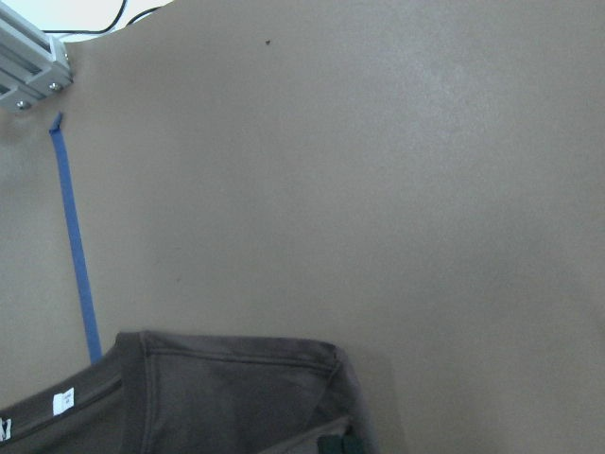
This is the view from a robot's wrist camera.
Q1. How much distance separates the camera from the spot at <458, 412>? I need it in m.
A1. Approx. 0.23 meters.

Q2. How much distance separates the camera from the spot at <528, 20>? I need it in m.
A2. Approx. 0.26 meters.

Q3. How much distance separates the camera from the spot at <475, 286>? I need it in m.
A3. Approx. 0.24 meters.

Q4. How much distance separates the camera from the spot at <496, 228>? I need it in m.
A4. Approx. 0.24 meters.

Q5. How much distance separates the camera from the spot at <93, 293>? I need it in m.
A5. Approx. 0.31 meters.

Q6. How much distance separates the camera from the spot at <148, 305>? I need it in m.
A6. Approx. 0.30 meters.

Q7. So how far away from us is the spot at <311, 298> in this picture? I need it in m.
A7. Approx. 0.26 meters.

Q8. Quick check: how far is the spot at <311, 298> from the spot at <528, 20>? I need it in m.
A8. Approx. 0.21 meters.

